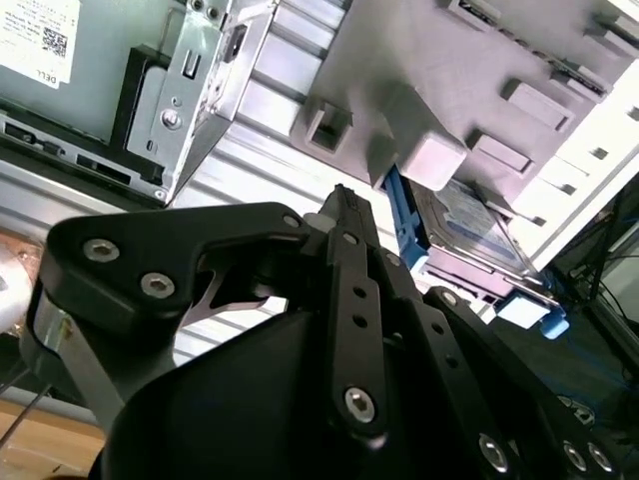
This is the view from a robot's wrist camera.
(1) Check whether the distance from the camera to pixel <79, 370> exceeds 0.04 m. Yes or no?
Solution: yes
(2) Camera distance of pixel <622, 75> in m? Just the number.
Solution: 0.317
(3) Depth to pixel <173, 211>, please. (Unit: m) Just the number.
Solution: 0.098
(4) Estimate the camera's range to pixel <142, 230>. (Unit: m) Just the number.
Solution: 0.088
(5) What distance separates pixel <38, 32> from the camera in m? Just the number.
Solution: 0.173
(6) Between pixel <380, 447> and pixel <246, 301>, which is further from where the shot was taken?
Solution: pixel <246, 301>
